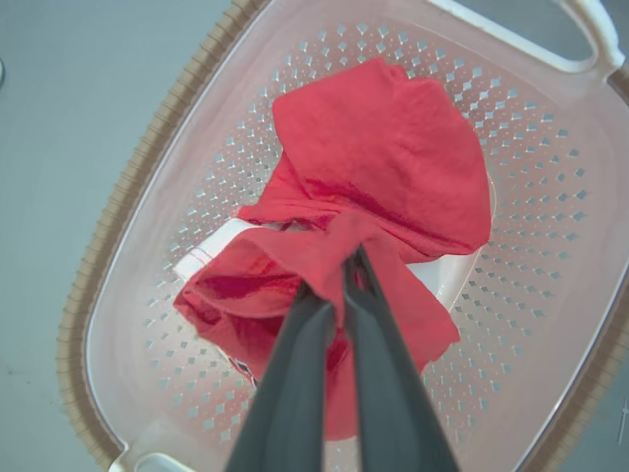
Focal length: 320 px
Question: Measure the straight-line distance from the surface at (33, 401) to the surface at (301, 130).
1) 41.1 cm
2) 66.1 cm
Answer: 1

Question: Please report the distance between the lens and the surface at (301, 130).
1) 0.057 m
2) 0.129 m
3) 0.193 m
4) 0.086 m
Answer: 3

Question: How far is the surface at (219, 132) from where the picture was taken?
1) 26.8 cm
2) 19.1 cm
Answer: 2

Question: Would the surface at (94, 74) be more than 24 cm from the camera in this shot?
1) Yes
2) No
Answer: 1

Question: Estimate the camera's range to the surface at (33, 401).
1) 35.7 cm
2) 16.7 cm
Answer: 1

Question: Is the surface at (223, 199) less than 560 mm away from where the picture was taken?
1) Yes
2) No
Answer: 1

